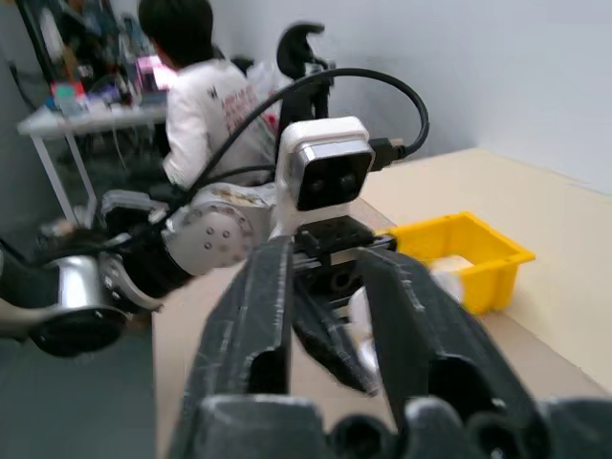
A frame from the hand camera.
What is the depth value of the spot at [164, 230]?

Approx. 27.6 centimeters

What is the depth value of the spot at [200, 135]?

Approx. 98.7 centimeters

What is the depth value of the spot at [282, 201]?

Approx. 23.0 centimeters

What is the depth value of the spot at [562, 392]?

Approx. 33.4 centimeters

